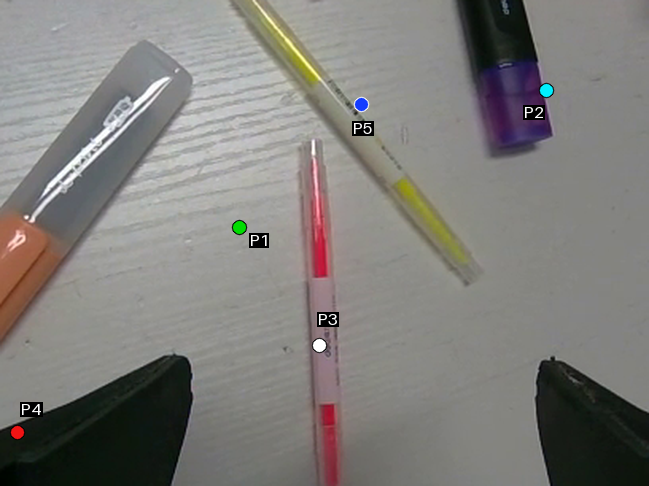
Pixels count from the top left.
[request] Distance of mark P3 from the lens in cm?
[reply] 23.8
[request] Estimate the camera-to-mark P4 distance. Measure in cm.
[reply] 9.9
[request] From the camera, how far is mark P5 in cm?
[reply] 25.4
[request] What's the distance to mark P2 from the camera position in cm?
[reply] 27.7
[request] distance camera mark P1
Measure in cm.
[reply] 23.7
